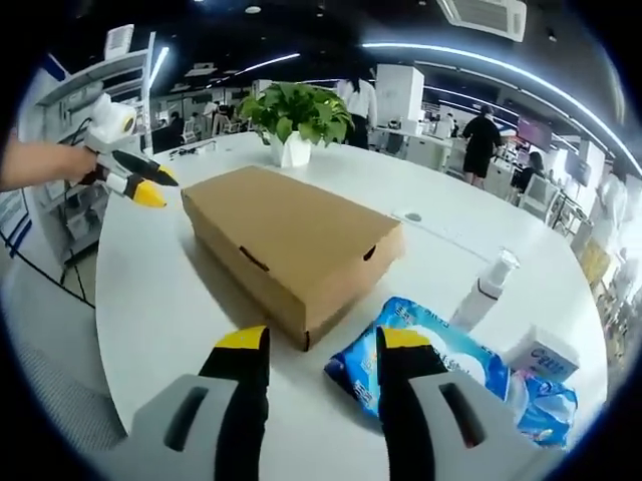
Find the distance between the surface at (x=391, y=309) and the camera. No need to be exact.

8 in, roughly.

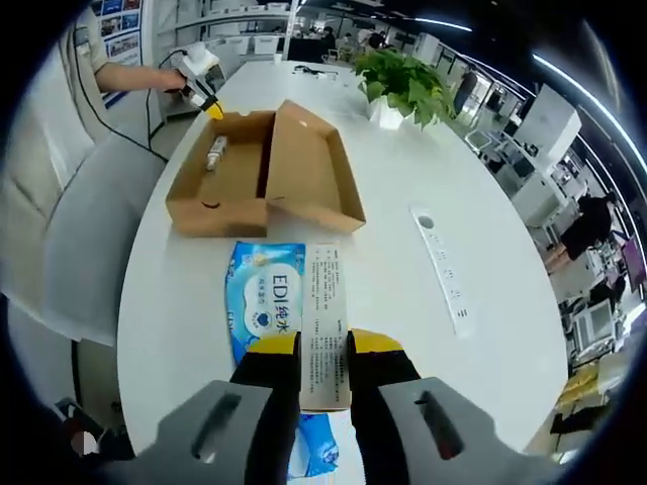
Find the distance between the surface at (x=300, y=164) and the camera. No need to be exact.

15 in, roughly.

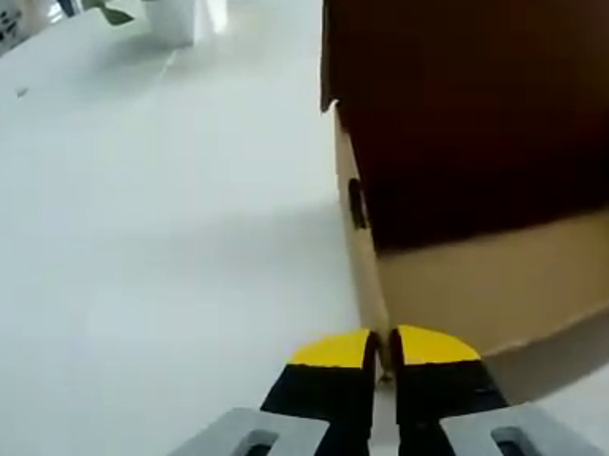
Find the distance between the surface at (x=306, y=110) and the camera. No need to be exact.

13 in, roughly.

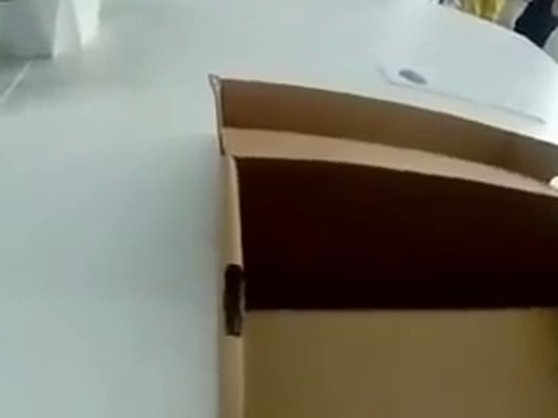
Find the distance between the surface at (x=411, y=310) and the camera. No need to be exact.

10 in, roughly.

